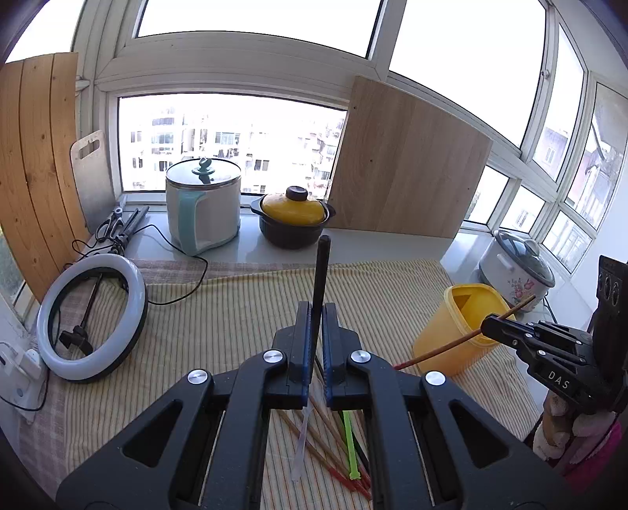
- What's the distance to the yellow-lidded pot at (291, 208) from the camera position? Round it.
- 0.51 m
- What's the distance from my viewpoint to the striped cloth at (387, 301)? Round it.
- 0.47 m
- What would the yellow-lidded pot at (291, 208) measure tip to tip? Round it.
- 0.14 m
